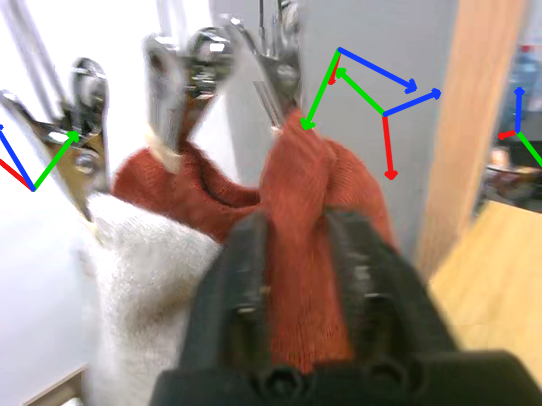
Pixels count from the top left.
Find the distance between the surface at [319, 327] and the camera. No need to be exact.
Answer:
Around 10 cm
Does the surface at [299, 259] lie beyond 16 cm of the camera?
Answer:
No
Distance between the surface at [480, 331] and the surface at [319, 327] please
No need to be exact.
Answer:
Around 24 cm
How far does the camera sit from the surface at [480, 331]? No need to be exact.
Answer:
Around 27 cm
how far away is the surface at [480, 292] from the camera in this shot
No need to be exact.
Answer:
Around 30 cm
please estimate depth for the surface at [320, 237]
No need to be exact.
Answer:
Around 10 cm
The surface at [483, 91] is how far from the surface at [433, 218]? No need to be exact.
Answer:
Around 14 cm
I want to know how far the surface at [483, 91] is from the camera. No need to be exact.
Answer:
Around 29 cm
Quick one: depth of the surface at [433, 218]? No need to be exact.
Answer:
Around 37 cm
